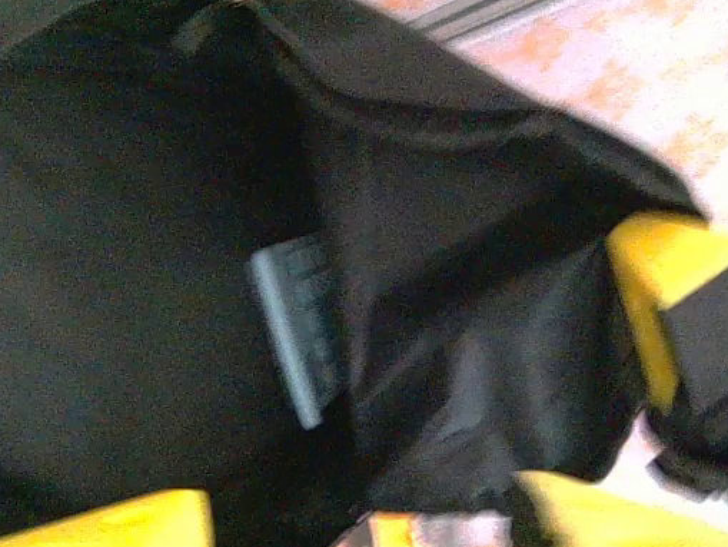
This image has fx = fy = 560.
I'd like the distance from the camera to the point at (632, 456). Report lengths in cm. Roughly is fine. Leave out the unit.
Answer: 56
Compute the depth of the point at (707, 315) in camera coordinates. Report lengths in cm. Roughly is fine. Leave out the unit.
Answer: 17
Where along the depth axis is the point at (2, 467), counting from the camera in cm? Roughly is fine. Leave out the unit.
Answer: 25
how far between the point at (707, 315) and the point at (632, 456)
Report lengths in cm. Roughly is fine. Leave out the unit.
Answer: 46
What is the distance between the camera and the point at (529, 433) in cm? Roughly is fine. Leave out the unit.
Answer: 23
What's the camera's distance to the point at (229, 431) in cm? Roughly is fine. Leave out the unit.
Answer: 35
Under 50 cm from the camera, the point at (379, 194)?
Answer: Yes.
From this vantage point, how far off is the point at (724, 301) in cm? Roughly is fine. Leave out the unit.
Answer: 17
